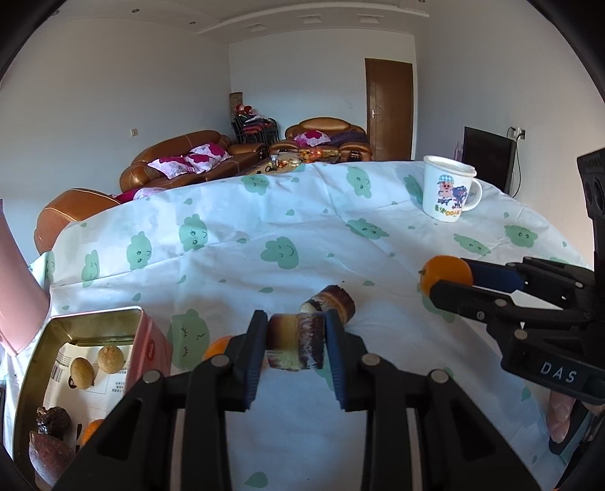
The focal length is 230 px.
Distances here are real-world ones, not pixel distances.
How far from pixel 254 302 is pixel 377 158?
442.2cm

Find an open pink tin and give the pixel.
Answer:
(95, 363)

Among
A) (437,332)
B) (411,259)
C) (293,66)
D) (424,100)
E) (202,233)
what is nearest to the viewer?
(437,332)

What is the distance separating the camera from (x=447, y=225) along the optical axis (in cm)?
32.0

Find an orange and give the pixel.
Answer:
[217,346]

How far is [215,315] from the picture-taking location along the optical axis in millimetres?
199

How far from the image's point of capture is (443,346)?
0.152 meters

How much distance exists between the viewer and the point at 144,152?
2.078m

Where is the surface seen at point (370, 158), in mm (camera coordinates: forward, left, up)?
(3053, -1098, 1465)

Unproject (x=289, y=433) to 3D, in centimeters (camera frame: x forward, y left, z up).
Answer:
(11.4, 0.4, -11.0)

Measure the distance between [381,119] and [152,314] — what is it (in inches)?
178.03

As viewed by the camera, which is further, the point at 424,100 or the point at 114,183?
the point at 424,100

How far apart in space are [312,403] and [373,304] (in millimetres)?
105

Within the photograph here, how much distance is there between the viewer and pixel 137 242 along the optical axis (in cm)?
28.9

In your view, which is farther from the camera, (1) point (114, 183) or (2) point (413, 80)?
(2) point (413, 80)

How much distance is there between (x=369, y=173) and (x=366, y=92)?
13.620ft

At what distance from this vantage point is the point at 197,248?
11.71 inches

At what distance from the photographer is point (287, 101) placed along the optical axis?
3.560 m

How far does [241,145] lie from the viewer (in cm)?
324.9
